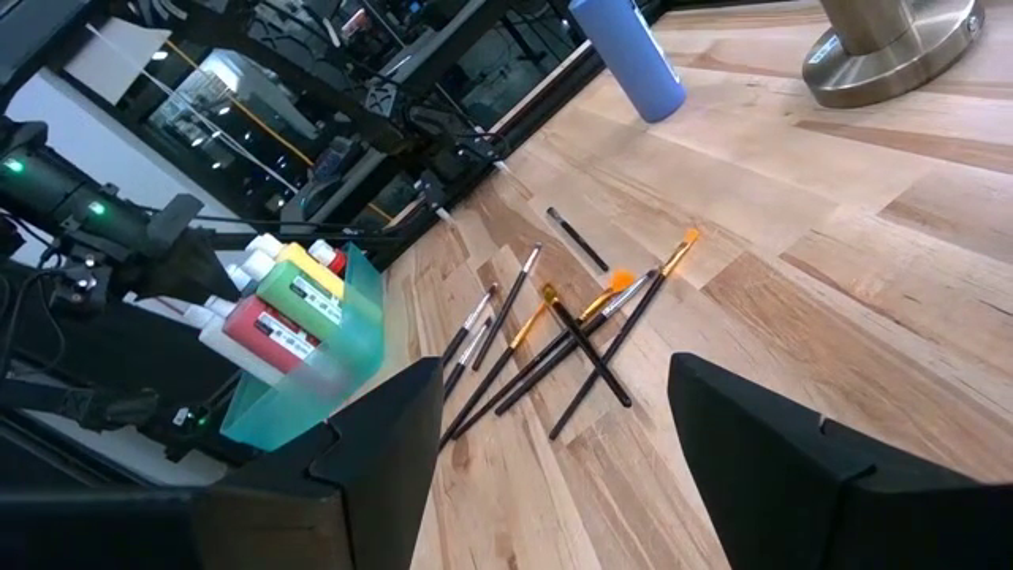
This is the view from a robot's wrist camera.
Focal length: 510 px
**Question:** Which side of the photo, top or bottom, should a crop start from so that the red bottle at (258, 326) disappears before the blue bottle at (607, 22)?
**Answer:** bottom

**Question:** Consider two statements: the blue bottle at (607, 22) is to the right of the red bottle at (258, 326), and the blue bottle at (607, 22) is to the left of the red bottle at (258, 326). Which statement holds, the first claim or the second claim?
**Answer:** the first claim

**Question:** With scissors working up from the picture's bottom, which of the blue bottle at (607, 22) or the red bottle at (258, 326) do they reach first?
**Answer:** the red bottle

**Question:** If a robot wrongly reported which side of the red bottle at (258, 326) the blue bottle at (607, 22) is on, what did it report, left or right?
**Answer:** left

